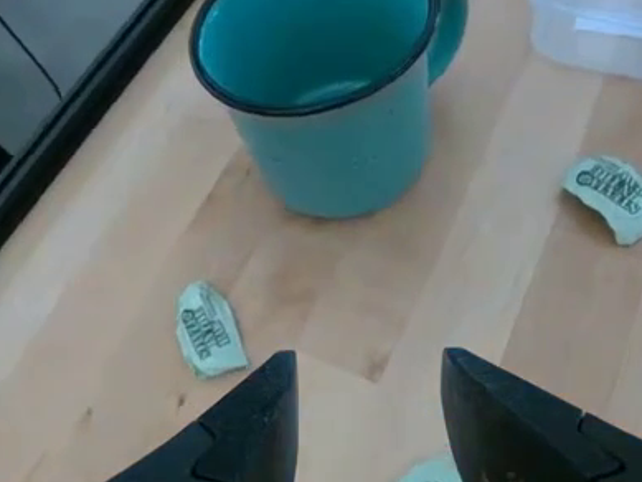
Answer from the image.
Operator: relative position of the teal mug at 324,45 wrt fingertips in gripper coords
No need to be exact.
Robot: 7 millimetres to the left, 73 millimetres up and 228 millimetres forward, relative to the hand.
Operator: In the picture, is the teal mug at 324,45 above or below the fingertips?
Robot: In the picture, the teal mug at 324,45 is above the fingertips.
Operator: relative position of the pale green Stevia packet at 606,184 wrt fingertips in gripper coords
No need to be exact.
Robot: 133 millimetres to the right, 7 millimetres up and 167 millimetres forward, relative to the hand.
